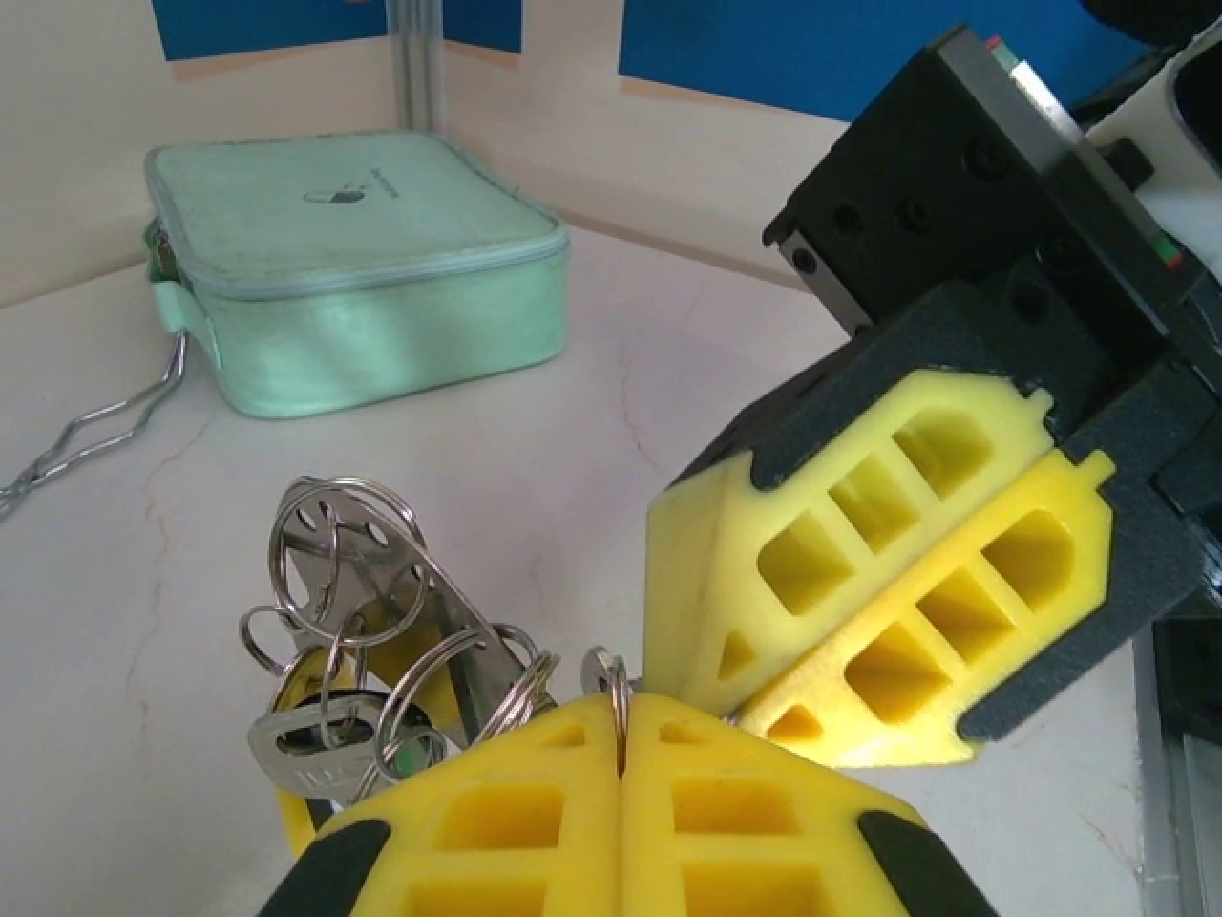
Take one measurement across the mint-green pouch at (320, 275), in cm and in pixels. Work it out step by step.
Real size: about 23.9 cm
Endpoints: (154, 286), (565, 259)
Size in pixels = sqrt((565 - 154)^2 + (286 - 259)^2) = 412 px
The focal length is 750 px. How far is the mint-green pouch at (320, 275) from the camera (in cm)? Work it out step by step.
Distance = focal length * real size / size in pixels = 750 * 23.9 / 412 = 43.5 cm
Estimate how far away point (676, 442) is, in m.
0.454
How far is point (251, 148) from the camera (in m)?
0.543
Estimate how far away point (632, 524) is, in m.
0.391
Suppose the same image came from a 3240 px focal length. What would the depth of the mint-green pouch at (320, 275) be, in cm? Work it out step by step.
Distance = focal length * real size / size in pixels = 3240 * 23.9 / 412 = 188.0 cm
